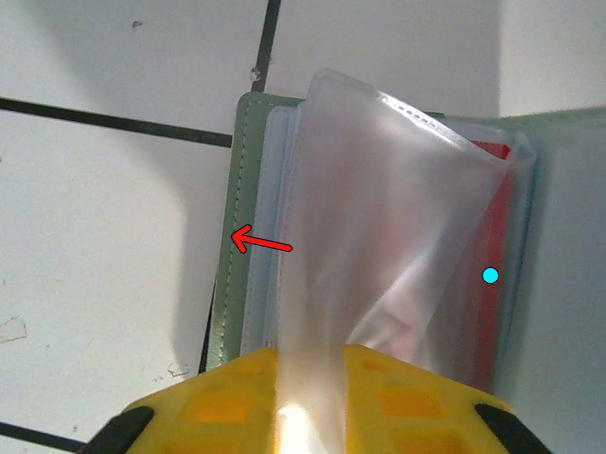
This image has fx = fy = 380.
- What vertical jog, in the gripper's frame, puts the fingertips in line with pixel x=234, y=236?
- 2.3 cm up
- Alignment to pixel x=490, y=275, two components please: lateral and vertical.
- 5.0 cm to the right; 1.5 cm up
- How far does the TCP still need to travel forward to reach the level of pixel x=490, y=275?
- about 2.0 cm
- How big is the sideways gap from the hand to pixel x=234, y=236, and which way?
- 2.2 cm to the left
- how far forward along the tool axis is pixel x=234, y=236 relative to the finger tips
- about 2.7 cm
